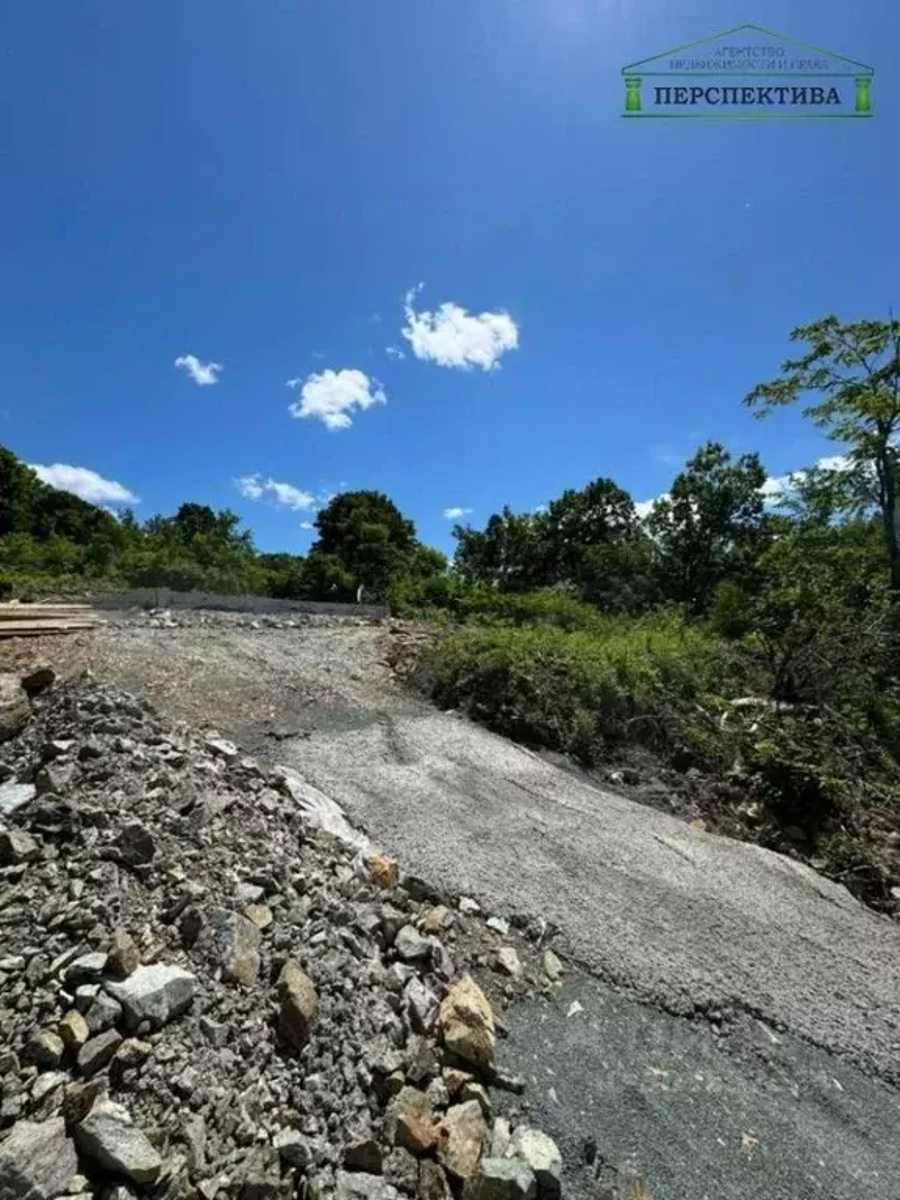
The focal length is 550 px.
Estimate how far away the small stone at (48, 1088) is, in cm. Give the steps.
Opposite edges: (30, 1100), (66, 1073)
Real size ≈ 9.7 cm
Size in pixels = sqrt((66 - 30)^2 + (1100 - 1073)^2) = 45 px
Depth = focal length * real size / size in pixels = 550 * 9.7 / 45 = 118.6 cm
